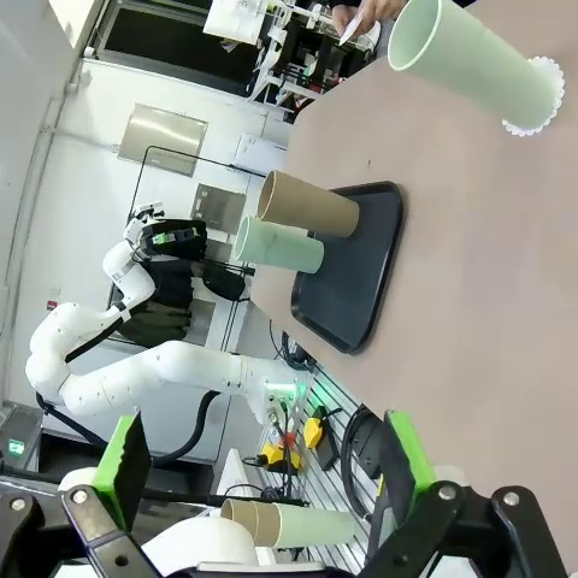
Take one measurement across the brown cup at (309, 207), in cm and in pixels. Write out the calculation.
Actual size ≈ 7.1 cm
Opposite edges: (304, 228), (315, 186)
Size in pixels = sqrt((315 - 304)^2 + (228 - 186)^2) = 43 px
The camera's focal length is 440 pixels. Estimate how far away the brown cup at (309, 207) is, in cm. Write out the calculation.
Depth = focal length * actual size / size in pixels = 440 * 7.1 / 43 = 72.7 cm
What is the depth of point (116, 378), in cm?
102.5
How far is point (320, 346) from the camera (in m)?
0.751
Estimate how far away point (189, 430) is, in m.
4.527
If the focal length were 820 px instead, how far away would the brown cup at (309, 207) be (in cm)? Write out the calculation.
Depth = focal length * actual size / size in pixels = 820 * 7.1 / 43 = 135.4 cm
